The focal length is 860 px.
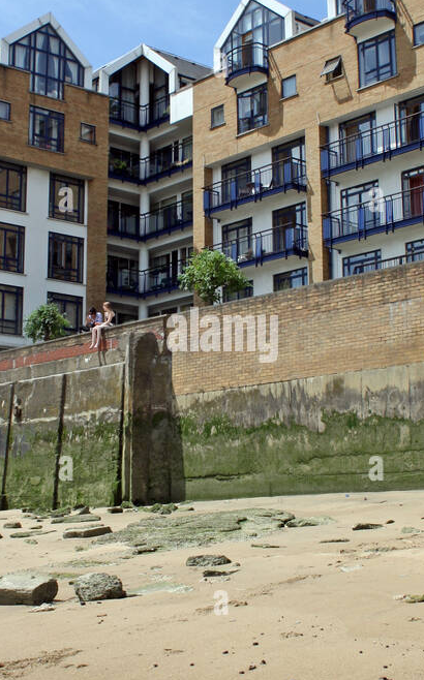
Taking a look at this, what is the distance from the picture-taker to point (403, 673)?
4016 millimetres

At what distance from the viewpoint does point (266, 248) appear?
3537cm

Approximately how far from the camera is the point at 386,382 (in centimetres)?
1519

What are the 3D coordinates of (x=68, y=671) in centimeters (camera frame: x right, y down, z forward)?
(-76, 176, 450)

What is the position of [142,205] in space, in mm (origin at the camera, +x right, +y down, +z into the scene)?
(-3684, -7112, 46124)

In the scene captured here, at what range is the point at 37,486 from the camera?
66.0 ft

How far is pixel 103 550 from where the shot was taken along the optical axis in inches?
385

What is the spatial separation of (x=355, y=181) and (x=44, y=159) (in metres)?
15.3

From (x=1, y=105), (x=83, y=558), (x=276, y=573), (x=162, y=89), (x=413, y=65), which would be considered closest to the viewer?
(x=276, y=573)

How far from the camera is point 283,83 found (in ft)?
115

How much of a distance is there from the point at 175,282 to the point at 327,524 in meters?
33.4

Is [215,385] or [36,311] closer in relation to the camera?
[215,385]

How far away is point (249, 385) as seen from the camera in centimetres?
1756

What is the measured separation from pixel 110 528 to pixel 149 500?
6.19 meters

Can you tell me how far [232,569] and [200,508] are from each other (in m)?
7.73

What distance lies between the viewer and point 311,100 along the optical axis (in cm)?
3378

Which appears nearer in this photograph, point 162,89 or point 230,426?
point 230,426

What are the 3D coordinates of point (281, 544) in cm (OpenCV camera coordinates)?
(72, 212, 883)

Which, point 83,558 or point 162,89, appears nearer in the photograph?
point 83,558

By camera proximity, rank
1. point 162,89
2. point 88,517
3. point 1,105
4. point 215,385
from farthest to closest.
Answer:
point 162,89
point 1,105
point 215,385
point 88,517

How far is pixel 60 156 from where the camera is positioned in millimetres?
40665

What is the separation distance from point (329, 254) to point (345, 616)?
2807 centimetres

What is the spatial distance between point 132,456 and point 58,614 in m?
12.3
